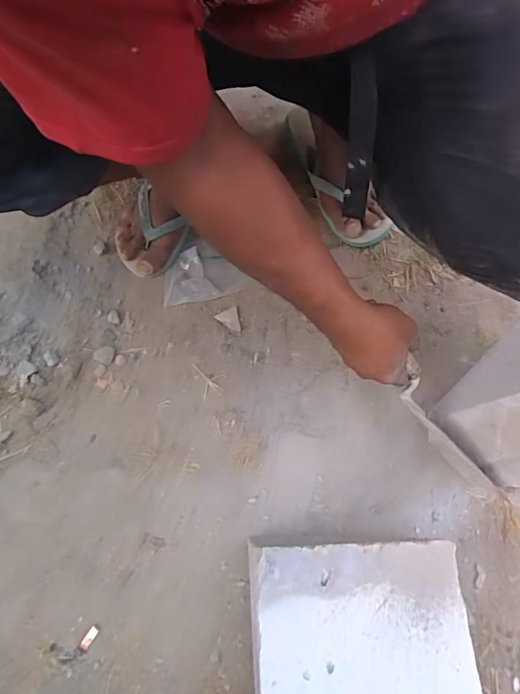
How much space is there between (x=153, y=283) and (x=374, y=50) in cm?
43.0

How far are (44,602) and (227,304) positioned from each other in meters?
0.436

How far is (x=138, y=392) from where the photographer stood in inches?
24.34

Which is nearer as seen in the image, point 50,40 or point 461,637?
point 50,40

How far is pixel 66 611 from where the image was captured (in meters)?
0.517

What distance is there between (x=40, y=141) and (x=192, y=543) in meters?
0.460

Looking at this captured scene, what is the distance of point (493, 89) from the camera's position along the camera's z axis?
351 millimetres

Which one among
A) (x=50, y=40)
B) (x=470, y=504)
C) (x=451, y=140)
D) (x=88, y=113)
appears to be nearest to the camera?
(x=50, y=40)

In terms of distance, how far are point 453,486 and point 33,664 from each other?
522 millimetres

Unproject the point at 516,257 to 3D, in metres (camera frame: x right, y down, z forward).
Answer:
(0.199, -0.071, 0.365)

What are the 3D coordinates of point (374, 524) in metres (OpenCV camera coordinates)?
(0.132, 0.206, 0.556)

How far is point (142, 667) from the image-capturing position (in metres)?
0.503

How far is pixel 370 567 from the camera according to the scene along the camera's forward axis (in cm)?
46.2

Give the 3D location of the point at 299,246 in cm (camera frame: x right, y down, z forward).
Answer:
(3.4, -9.0, 39.8)

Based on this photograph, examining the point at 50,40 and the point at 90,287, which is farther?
the point at 90,287

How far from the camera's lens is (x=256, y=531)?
1.812ft

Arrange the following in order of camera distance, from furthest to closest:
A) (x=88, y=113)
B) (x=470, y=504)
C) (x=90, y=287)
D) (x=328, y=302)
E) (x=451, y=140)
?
(x=90, y=287)
(x=470, y=504)
(x=328, y=302)
(x=451, y=140)
(x=88, y=113)

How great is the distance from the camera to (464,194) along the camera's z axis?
369 mm

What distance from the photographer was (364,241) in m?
0.720

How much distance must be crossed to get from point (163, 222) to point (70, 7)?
47.7 cm

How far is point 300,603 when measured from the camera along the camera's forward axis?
0.446m

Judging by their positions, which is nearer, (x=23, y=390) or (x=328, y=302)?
(x=328, y=302)

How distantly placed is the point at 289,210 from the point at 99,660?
0.512 meters
